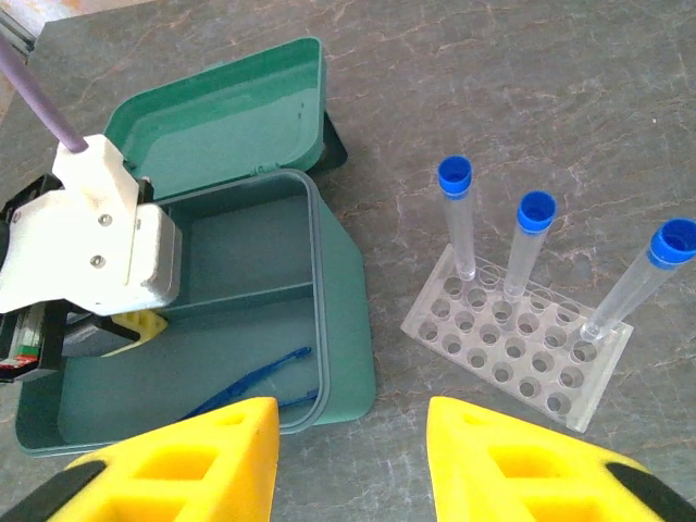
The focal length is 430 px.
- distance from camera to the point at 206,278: 29.8 cm
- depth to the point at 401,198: 38.5 cm
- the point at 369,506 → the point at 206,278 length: 20.4 cm
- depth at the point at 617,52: 37.0 cm
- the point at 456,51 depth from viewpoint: 42.0 cm
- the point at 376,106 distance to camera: 42.7 cm
